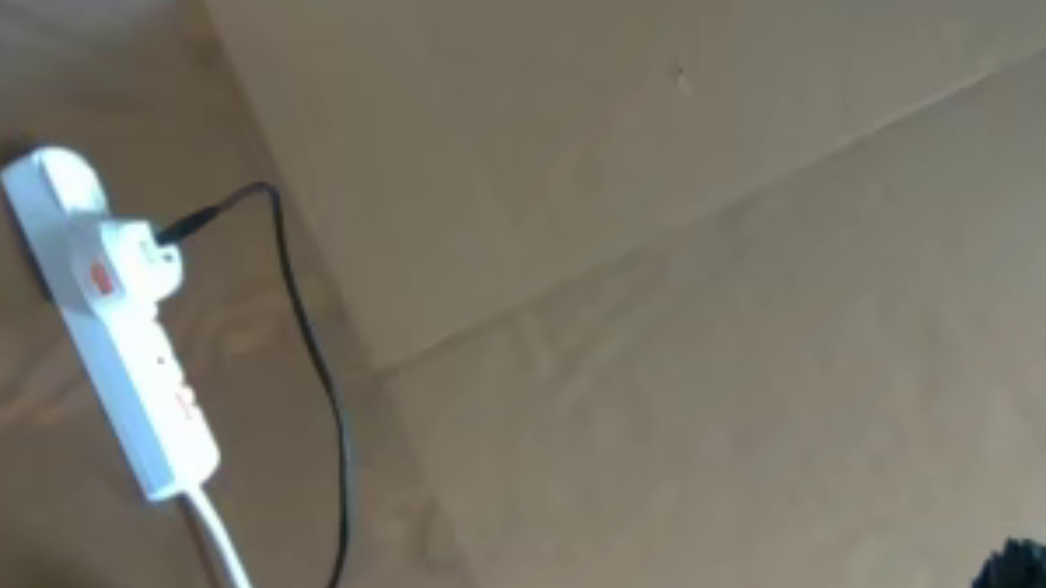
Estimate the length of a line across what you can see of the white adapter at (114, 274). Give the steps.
Real size ≈ 20.5 cm
Endpoints: (56, 149), (208, 475)
Apparent size = √((208 - 56)² + (475 - 149)²) = 360 px
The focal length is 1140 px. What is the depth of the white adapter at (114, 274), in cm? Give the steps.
Distance from the camera = focal length × real size / apparent size = 1140 × 20.5 / 360 = 64.9 cm
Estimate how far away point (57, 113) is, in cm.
73.7
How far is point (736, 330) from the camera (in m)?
0.964
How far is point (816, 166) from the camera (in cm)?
94.1
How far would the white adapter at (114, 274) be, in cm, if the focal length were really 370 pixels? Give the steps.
Distance from the camera = focal length × real size / apparent size = 370 × 20.5 / 360 = 21.1 cm
